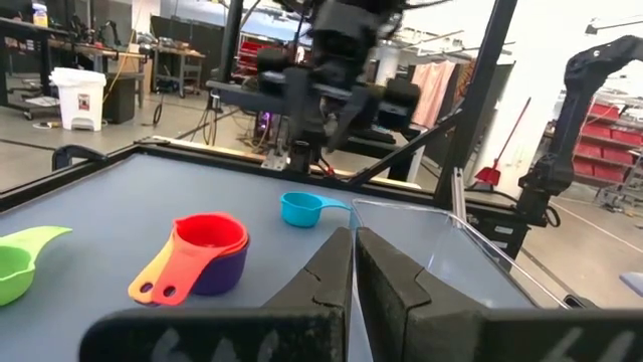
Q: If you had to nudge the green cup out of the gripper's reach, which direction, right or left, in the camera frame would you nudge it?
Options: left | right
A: left
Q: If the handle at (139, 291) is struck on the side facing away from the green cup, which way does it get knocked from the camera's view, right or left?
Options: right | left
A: left
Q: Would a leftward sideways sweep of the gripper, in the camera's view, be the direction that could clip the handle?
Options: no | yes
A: yes
